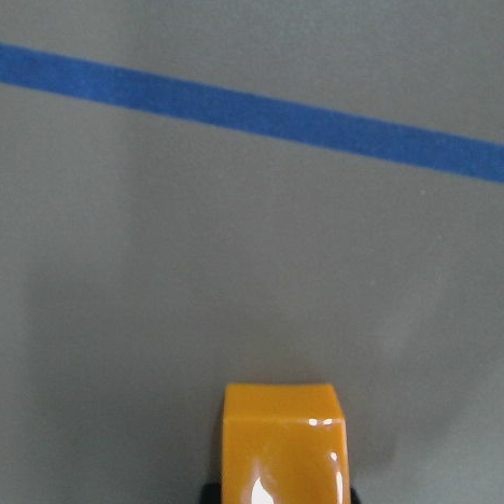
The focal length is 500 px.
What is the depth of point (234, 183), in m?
0.13
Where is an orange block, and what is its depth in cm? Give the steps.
Location: (283, 431)
Opposite edges: (223, 444), (346, 444)
Apparent size = 346 - 223 = 123 px
Real size ≈ 3.1 cm
Depth = focal length · real size / apparent size = 500 · 3.1 / 123 = 12.6 cm
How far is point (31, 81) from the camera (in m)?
0.13
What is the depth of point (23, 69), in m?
0.13
